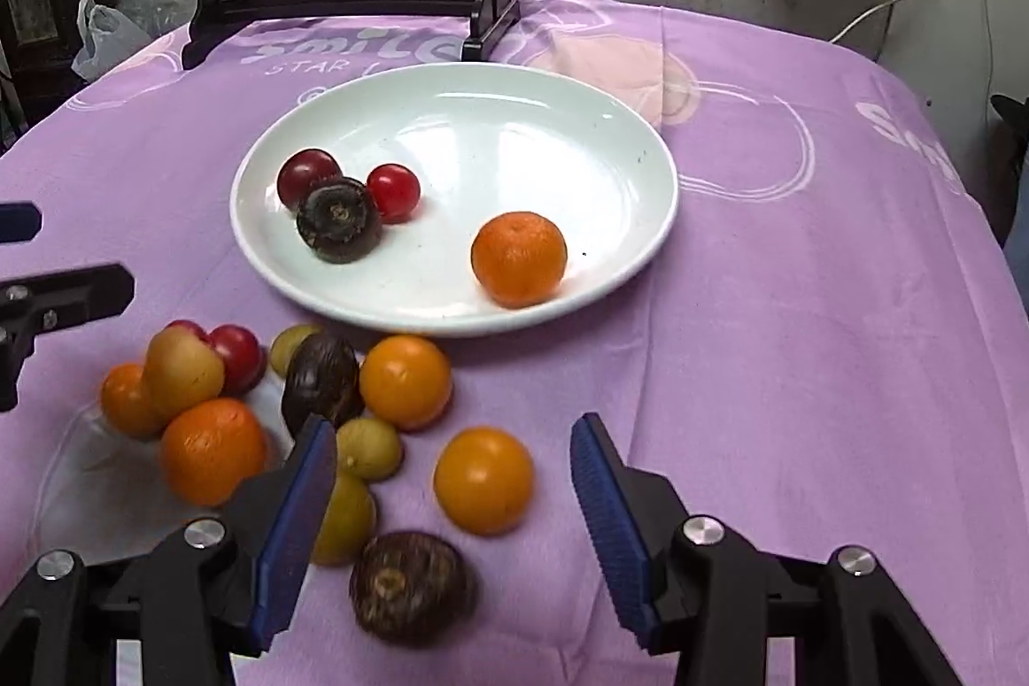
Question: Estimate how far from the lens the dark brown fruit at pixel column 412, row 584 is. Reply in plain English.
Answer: The dark brown fruit at pixel column 412, row 584 appears at a camera distance of 15.7 centimetres.

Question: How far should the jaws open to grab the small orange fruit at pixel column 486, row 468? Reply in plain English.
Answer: The small orange fruit at pixel column 486, row 468 has a width of 3.5 centimetres.

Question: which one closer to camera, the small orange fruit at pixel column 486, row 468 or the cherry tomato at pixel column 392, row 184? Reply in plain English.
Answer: Between the small orange fruit at pixel column 486, row 468 and the cherry tomato at pixel column 392, row 184, the one that comes first in depth is the small orange fruit.

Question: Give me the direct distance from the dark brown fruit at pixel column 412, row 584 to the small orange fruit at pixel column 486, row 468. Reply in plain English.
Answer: The estimated distance from the small orange fruit at pixel column 486, row 468 to the dark brown fruit at pixel column 412, row 584 is 4.7 centimetres.

